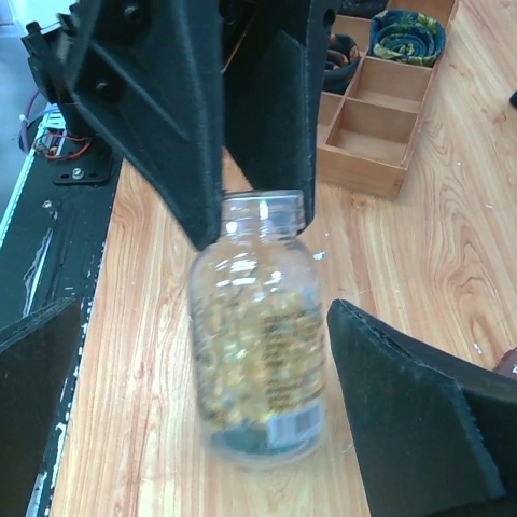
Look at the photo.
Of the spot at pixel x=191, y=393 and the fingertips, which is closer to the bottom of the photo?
The spot at pixel x=191, y=393
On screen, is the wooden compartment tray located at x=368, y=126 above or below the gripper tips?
Above
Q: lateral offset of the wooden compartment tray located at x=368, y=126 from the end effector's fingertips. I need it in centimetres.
18.0 cm to the right
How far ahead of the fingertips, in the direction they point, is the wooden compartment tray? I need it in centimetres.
Around 35.2 cm
